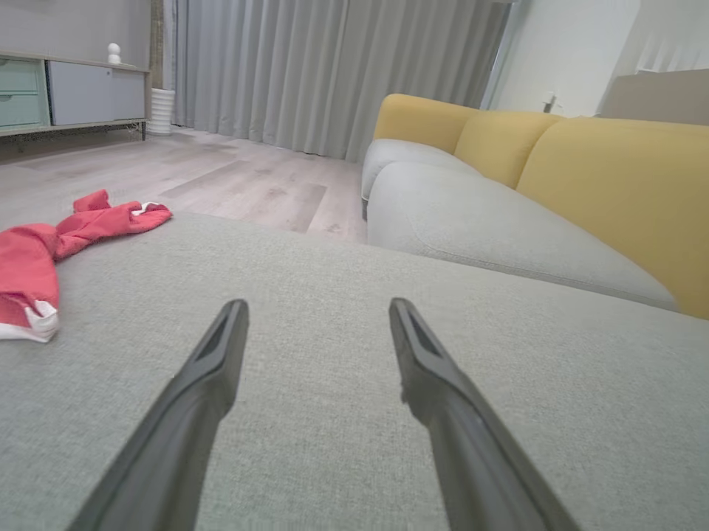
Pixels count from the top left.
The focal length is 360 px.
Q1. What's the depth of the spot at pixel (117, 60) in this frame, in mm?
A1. 2481 mm or so.

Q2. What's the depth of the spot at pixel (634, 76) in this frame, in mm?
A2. 1581 mm or so.

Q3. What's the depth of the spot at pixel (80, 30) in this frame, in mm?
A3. 2197 mm or so.

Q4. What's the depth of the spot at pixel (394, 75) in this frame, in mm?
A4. 3489 mm or so.

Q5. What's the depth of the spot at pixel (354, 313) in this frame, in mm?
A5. 321 mm or so.

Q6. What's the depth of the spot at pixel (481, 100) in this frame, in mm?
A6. 3587 mm or so.

